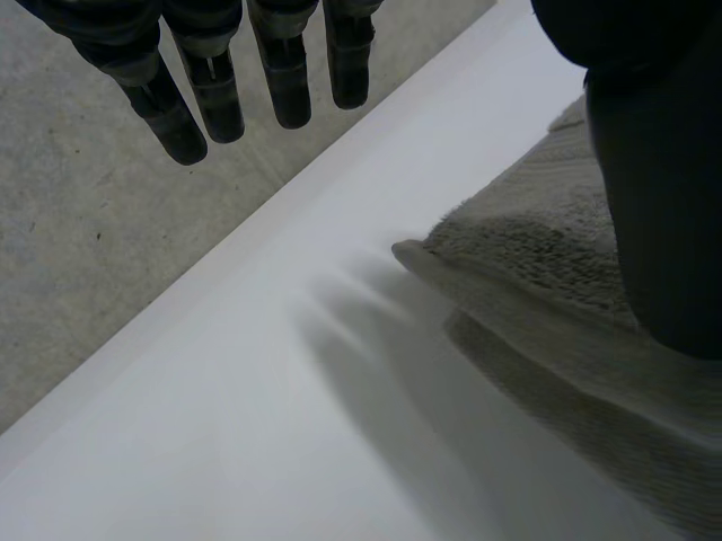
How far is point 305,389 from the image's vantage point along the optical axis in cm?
22.0

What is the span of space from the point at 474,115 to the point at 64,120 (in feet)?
1.42

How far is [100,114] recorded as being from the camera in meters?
0.49

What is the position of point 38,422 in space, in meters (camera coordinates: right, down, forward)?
(-0.346, 0.158, 0.469)

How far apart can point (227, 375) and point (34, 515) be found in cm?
18.3

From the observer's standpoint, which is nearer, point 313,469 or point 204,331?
point 313,469

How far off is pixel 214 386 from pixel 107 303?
0.34 m

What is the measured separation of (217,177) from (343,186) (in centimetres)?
21.4

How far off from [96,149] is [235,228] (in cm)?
17.7

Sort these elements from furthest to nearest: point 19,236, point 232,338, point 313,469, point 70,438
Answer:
1. point 19,236
2. point 70,438
3. point 232,338
4. point 313,469

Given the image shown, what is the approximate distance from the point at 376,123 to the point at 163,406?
39.1cm

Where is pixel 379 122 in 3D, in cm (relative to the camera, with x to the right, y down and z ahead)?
(2.1, -18.2, 52.9)

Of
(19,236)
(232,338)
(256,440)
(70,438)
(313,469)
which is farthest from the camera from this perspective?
(19,236)

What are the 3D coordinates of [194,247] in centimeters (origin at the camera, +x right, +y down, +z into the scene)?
(-21.3, -3.4, 56.4)

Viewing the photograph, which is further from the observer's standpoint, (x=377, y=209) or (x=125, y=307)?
(x=125, y=307)

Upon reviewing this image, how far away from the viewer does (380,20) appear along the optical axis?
589 millimetres

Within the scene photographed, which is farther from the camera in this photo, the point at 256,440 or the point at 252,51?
the point at 252,51

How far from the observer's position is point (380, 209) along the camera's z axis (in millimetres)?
330

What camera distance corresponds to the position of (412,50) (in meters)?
0.62

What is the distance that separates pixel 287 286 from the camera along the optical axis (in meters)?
0.33

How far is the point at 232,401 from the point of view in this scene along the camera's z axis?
254 mm

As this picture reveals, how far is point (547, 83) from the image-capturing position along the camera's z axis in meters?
0.31

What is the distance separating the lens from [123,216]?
1.716ft
